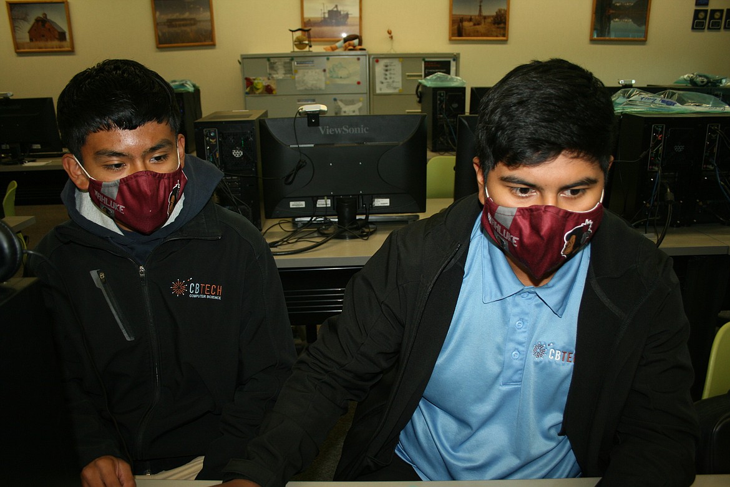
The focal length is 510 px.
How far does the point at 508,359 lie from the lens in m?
1.03

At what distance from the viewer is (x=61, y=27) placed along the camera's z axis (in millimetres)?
5594

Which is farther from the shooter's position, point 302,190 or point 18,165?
point 18,165

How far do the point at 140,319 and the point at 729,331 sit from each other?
4.50 ft

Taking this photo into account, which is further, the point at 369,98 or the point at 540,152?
the point at 369,98

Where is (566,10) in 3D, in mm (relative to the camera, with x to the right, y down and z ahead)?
(2223, -2560, 5617)

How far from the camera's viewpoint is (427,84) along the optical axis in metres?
4.20

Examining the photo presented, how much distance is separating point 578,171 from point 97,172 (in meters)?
1.05

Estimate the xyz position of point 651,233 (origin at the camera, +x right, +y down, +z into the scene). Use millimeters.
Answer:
(1211, -41, 2158)

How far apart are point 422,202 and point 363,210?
262 millimetres

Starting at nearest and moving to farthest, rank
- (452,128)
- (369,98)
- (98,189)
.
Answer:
1. (98,189)
2. (452,128)
3. (369,98)

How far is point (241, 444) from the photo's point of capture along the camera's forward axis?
1167 mm

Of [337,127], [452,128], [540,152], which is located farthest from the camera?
[452,128]

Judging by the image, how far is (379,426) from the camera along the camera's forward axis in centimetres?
107

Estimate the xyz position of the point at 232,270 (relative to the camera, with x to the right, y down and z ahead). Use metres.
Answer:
(-0.33, 0.07, 1.25)

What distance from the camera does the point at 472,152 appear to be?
212cm

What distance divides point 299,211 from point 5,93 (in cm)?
337

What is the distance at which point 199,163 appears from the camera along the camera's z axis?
4.34 ft

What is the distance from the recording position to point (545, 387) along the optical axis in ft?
3.36

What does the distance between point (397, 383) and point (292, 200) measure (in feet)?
4.15

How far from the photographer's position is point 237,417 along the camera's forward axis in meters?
1.20

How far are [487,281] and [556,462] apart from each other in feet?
1.32

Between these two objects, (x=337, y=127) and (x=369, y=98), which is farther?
(x=369, y=98)
